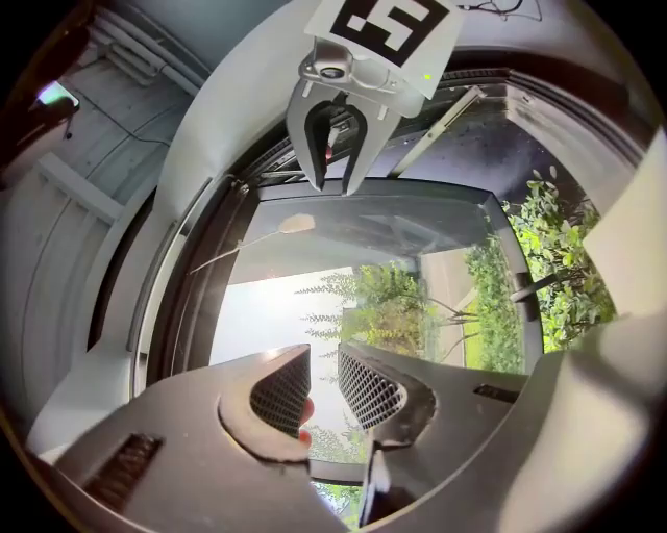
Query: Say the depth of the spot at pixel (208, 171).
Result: Around 0.427 m.
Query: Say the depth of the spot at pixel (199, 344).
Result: Around 0.259 m.
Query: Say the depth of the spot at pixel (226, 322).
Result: Around 0.305 m.
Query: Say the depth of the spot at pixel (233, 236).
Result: Around 0.380 m.
